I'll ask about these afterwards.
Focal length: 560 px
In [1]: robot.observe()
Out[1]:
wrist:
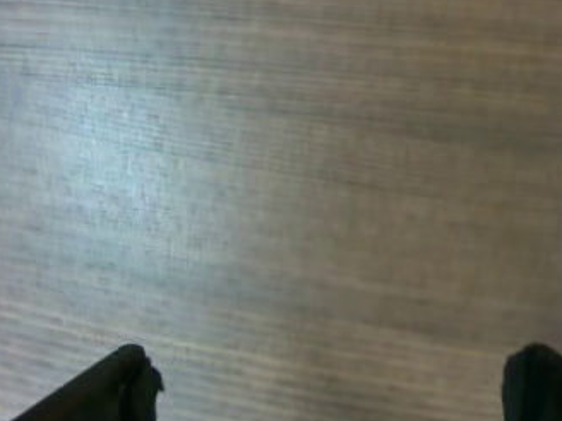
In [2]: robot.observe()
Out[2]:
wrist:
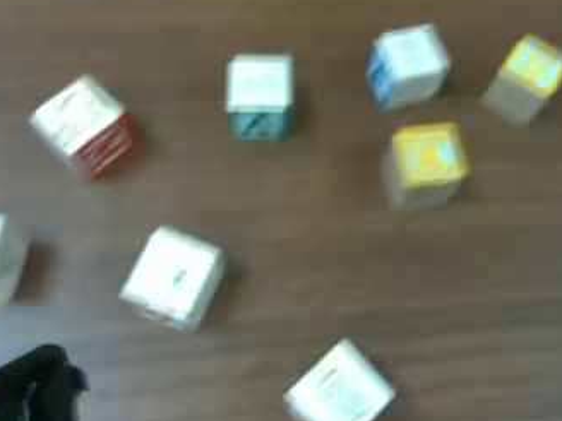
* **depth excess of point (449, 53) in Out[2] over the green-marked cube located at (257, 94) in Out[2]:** 5 centimeters
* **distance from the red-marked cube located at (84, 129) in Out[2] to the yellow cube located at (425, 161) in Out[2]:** 16 centimeters
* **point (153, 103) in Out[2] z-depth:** 31 centimeters
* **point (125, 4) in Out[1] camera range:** 16 centimeters
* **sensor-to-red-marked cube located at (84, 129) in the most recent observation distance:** 27 centimeters
